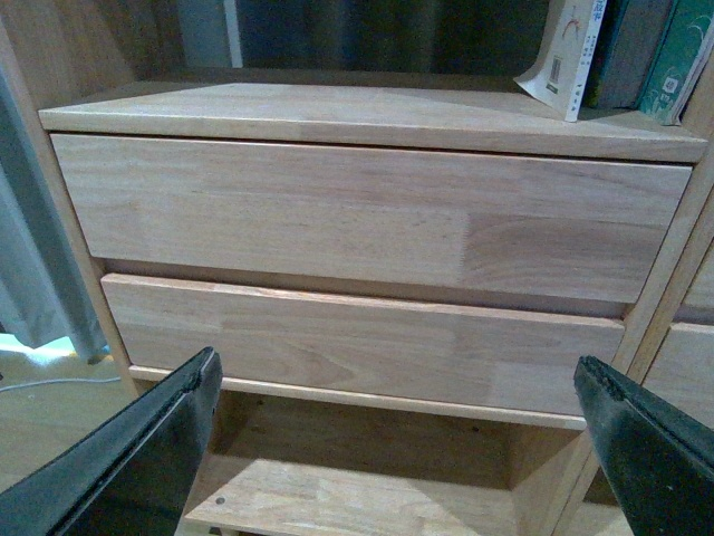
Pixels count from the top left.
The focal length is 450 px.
Input: Should the jaws be shifted right to match up with the paperback?
Output: Yes.
Input: How far should I advance the hand so its fingertips are level with the paperback?
Output: Approximately 35 cm.
Input: How far past the fingertips, in the pointing direction, is the drawer fronts?
Output: Approximately 29 cm.
Input: What direction, left or right, puts the gripper in line with the teal book?
Output: Right.
Input: how far forward along the gripper's pointing direction is the teal book relative to the finger tips
Output: Approximately 32 cm.
